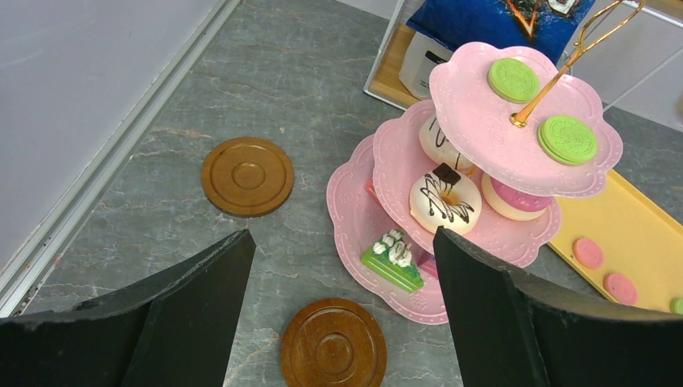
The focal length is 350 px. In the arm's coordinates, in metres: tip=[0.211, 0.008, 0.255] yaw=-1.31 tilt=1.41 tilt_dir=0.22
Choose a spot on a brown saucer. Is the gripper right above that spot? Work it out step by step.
Brown saucer: at (333, 351)
Where the gripper would land: (292, 328)
Gap right in the picture ≈ 0.043 m
Gap up in the picture ≈ -0.020 m
Picture right, in the arm's axes = (cos(yaw), sin(yaw)) = (cos(-1.31), sin(-1.31)) = (0.258, -0.966)
Picture up, in the arm's axes = (-sin(yaw), cos(yaw)) = (0.966, 0.258)
Move = gap right × picture right + gap up × picture up = 0.043 × (0.258, -0.966) + (-0.020) × (0.966, 0.258) = (-0.008, -0.047) m
Target = tip + move = (0.211, 0.008) + (-0.008, -0.047) = (0.203, -0.039) m
Distance to move = √((-0.008)² + (-0.047)²) = 0.048 m
Lined up (within 0.02 m)? 0.048 ≥ 0.02, so no
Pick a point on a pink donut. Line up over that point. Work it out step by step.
Pink donut: at (520, 205)
Where the gripper would land: (292, 328)
Gap right in the picture ≈ 0.200 m
Gap up in the picture ≈ 0.098 m
Picture right, in the arm's axes = (cos(yaw), sin(yaw)) = (cos(-1.31), sin(-1.31)) = (0.258, -0.966)
Picture up, in the arm's axes = (-sin(yaw), cos(yaw)) = (0.966, 0.258)
Move = gap right × picture right + gap up × picture up = 0.200 × (0.258, -0.966) + 0.098 × (0.966, 0.258) = (0.146, -0.168) m
Target = tip + move = (0.211, 0.008) + (0.146, -0.168) = (0.357, -0.160) m
Distance to move = √(0.146² + (-0.168)²) = 0.223 m
Already lined up (within 0.02 m)? 0.223 ≥ 0.02, so no
